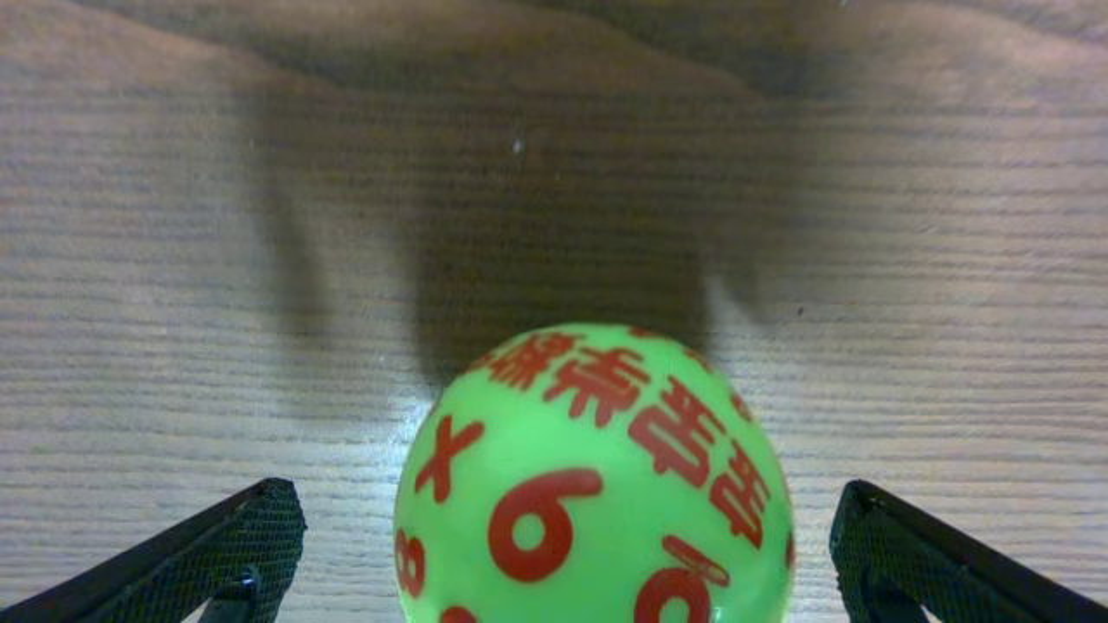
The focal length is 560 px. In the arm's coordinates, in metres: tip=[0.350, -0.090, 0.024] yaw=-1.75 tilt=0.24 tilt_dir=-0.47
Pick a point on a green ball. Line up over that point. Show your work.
Green ball: pixel (589, 468)
Where the gripper would land: (553, 511)
Offset right in the picture: about 0.004 m
Offset up in the picture: about 0.018 m
Picture right, in the arm's axes = (cos(yaw), sin(yaw)) = (cos(-1.75), sin(-1.75)) = (-0.178, -0.984)
Picture up, in the arm's axes = (-sin(yaw), cos(yaw)) = (0.984, -0.178)
Move = offset right * picture right + offset up * picture up = 0.004 * (-0.178, -0.984) + 0.018 * (0.984, -0.178) = (0.017, -0.007) m
Target = tip + move = (0.350, -0.090) + (0.017, -0.007) = (0.367, -0.097) m
Distance to move = sqrt(0.017^2 + (-0.007)^2) = 0.018 m
Lined up already (within 0.02 m)? 0.018 < 0.02, so yes
